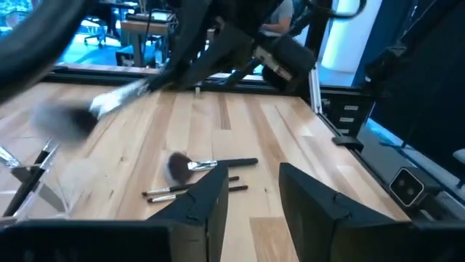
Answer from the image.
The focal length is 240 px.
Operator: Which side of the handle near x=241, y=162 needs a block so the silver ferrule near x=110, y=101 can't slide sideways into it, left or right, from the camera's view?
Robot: left
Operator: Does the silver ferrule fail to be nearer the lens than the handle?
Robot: no
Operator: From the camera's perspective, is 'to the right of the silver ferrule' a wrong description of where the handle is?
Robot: no
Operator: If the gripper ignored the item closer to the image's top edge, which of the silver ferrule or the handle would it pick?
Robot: the handle
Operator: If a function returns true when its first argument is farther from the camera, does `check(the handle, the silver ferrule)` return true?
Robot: yes
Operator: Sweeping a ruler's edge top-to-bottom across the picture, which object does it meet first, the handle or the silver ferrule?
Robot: the silver ferrule
